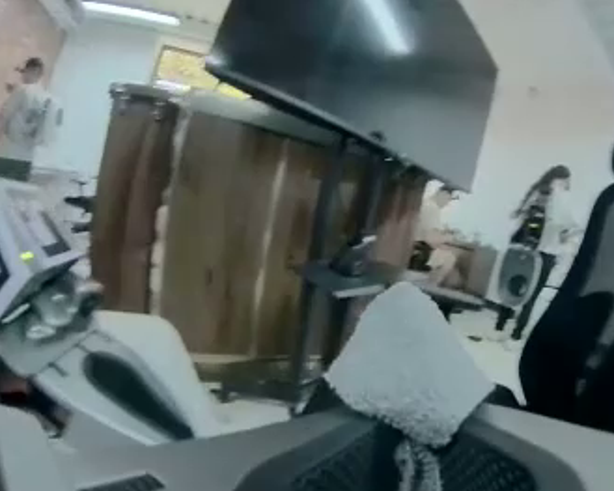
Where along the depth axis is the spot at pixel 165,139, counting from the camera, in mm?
930 millimetres
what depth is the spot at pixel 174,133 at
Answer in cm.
93.4 centimetres
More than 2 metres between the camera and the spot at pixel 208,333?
no
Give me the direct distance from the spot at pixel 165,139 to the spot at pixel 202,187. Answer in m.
0.200 metres
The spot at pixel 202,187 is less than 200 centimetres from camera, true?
yes
